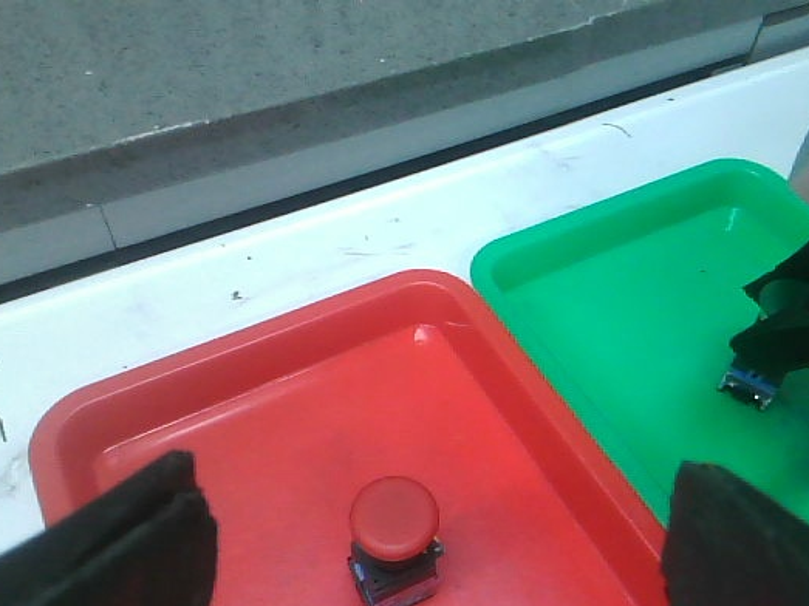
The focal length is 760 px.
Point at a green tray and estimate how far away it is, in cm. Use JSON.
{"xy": [619, 292], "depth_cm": 51.4}
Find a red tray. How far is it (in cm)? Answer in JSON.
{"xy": [392, 377], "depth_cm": 45.9}
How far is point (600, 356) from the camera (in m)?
0.48
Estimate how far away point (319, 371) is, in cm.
45.8
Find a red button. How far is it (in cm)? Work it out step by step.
Location: (395, 514)
Opposite edges: (350, 518), (438, 518)
Size in the image = 438 − 350 = 88 px
Real size ≈ 3.7 cm
Depth = focal length × real size ÷ size in the image = 760 × 3.7 ÷ 88 = 32.0 cm
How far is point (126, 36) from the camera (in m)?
0.52
